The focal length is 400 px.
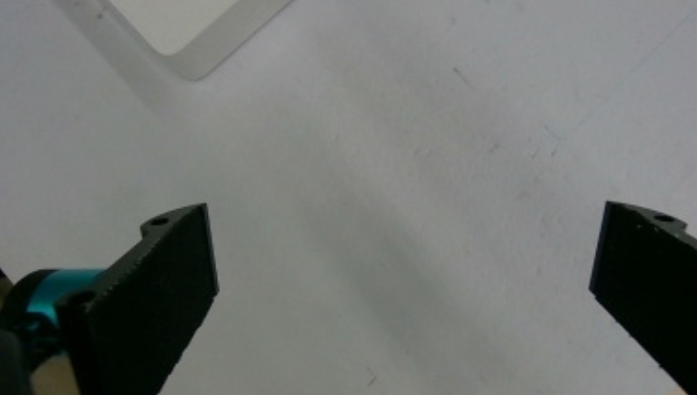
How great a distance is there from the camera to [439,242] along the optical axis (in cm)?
19.6

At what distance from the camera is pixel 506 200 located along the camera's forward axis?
7.75 inches

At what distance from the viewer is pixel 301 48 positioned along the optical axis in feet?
0.68

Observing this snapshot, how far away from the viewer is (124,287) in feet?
0.22

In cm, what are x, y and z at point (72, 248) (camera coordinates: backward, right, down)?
(-20.3, -13.7, 2.5)

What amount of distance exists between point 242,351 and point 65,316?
0.15 metres

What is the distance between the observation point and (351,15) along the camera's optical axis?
0.21 meters

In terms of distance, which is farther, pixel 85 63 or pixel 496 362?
pixel 85 63

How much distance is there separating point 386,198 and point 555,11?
0.13 meters

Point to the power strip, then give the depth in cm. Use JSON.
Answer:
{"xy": [194, 15], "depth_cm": 18.2}

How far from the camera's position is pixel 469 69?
20.4 cm

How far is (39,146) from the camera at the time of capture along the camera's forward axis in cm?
20.9

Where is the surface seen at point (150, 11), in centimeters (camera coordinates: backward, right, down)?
(-18.3, -9.0, -8.5)

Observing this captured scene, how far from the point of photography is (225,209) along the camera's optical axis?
0.20 metres

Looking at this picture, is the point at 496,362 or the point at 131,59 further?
the point at 131,59

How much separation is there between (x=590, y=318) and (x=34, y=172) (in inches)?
11.31

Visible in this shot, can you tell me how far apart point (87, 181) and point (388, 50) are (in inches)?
6.60
